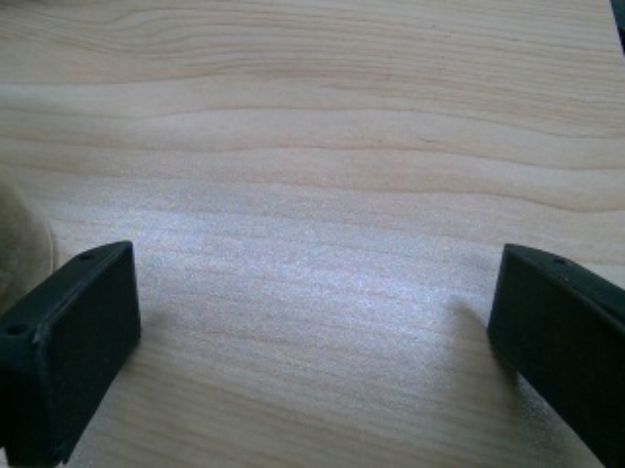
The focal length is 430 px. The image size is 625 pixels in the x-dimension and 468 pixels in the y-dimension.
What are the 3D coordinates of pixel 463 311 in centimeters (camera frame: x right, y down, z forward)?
(3.7, 1.9, 10.7)

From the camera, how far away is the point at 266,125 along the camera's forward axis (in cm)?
13.1

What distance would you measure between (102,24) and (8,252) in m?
0.102

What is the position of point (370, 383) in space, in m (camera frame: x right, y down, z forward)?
(0.013, 0.034, 0.097)

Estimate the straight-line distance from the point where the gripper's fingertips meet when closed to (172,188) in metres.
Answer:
0.044

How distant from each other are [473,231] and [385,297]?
1.25 inches

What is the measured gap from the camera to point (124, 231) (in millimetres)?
110

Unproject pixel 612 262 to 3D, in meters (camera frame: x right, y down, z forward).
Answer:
(0.077, 0.007, 0.116)

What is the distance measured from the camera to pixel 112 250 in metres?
0.076

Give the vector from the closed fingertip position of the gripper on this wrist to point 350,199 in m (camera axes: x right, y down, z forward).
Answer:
(0.011, -0.016, 0.007)

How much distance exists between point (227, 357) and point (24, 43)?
0.442 feet

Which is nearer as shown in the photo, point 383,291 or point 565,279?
point 565,279

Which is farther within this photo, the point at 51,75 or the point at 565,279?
the point at 51,75

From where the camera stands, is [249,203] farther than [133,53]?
No

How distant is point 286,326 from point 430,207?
0.052 m

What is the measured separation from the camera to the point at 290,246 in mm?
112

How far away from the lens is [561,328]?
0.239 ft

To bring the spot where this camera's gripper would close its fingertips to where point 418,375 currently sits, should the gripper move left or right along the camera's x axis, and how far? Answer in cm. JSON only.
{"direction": "right", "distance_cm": 2.5}

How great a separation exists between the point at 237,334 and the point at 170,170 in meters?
0.053

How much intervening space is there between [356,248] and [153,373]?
2.30 inches

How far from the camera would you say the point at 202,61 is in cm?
14.3

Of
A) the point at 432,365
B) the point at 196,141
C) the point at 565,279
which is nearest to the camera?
the point at 565,279

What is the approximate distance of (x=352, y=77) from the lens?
0.143m

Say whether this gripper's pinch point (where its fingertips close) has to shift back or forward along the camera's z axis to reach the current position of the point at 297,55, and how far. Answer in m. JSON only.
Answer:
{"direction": "forward", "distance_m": 0.034}

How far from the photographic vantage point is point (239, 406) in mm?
93

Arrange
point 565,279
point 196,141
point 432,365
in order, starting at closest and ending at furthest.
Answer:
1. point 565,279
2. point 432,365
3. point 196,141

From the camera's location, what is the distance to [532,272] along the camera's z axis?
0.079 meters
